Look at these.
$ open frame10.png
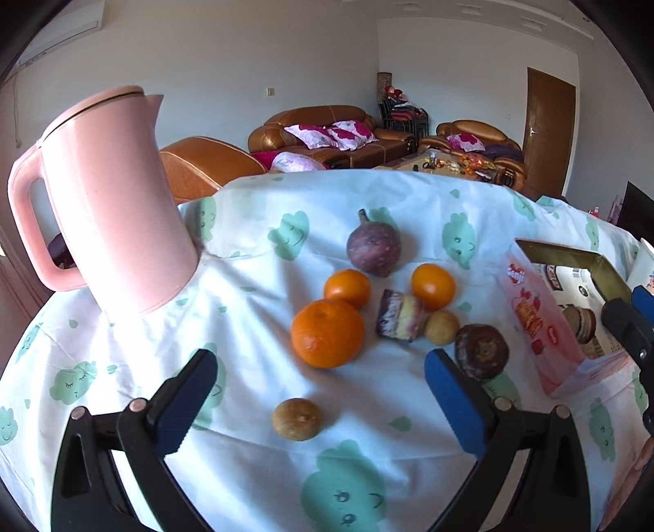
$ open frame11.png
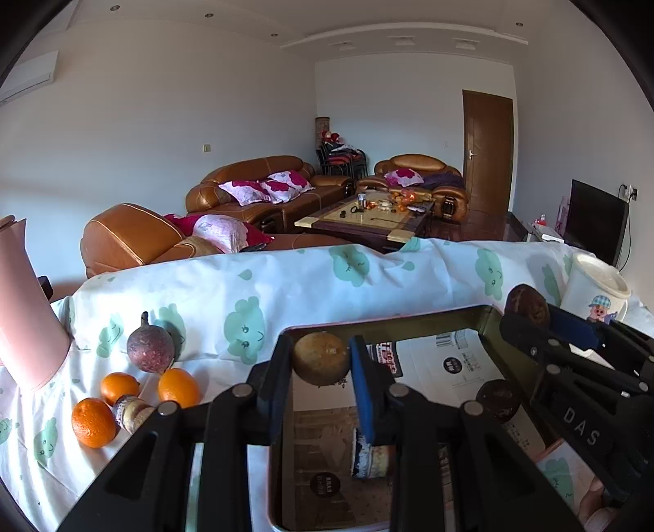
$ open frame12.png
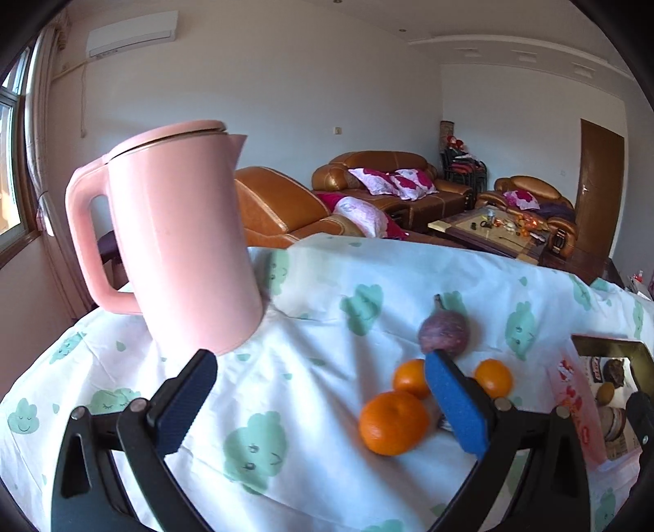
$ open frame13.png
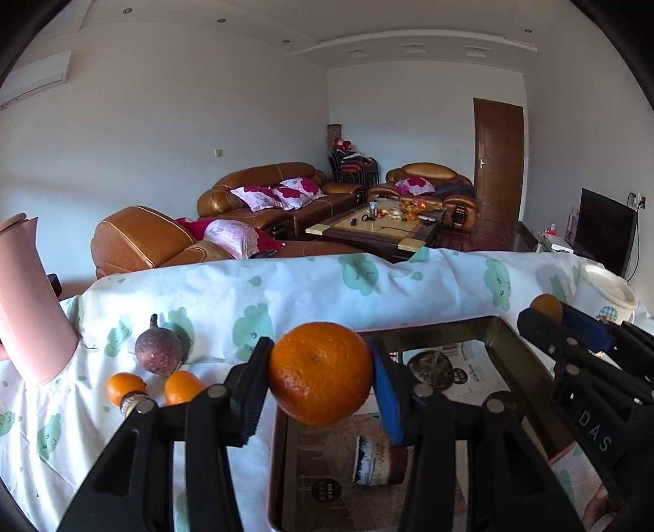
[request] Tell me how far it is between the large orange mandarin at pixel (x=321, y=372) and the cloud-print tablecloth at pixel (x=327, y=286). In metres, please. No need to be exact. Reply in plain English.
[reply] Roughly 0.16 meters.
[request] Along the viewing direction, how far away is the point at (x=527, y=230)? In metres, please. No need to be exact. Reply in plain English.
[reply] I'd estimate 2.83 meters.
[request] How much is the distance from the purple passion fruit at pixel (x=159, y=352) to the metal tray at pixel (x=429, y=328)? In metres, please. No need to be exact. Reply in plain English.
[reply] Roughly 0.24 meters in a straight line.
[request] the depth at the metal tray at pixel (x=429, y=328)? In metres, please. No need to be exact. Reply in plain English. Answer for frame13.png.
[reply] About 0.20 meters from the camera.
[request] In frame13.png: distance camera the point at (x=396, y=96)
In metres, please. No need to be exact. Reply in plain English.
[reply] About 3.26 meters from the camera.
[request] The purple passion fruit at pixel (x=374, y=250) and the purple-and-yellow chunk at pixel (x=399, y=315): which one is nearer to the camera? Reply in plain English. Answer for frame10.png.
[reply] That would be the purple-and-yellow chunk.
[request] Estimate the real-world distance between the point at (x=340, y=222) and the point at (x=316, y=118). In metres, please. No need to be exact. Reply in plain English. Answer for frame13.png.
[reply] Around 3.03 meters.
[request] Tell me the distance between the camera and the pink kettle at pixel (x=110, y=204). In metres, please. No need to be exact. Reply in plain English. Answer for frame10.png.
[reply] The pink kettle at pixel (x=110, y=204) sits about 0.15 meters away.
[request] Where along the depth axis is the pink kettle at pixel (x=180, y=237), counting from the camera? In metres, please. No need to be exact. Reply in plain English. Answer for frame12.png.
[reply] Estimated at 0.18 meters.
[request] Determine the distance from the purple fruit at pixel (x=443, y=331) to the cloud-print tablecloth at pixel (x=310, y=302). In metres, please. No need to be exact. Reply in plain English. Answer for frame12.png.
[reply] That's roughly 0.15 meters.
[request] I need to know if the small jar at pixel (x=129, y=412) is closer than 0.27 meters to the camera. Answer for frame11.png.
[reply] Yes
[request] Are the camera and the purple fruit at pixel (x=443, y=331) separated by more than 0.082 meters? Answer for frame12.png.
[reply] Yes
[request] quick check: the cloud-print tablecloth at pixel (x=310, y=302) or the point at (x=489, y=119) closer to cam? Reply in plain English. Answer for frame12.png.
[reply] Going with the cloud-print tablecloth at pixel (x=310, y=302).
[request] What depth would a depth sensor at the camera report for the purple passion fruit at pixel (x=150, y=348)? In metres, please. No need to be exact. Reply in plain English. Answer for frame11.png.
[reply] Maybe 0.19 meters.
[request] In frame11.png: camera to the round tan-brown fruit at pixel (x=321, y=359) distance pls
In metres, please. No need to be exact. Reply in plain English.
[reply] Around 0.10 meters.
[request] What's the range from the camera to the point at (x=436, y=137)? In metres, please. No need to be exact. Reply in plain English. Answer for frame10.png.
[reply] Looks like 2.87 meters.
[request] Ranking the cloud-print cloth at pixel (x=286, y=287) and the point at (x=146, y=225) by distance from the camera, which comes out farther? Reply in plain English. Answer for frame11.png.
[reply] The point at (x=146, y=225) is more distant.
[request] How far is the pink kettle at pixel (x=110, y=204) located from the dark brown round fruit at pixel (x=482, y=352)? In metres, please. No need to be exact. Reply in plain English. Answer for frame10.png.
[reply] That's roughly 0.30 meters.
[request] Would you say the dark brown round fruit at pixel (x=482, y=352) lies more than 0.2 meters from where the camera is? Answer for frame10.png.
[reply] No
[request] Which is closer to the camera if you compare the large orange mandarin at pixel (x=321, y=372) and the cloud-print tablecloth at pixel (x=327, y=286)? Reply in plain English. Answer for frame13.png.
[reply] The large orange mandarin is in front.
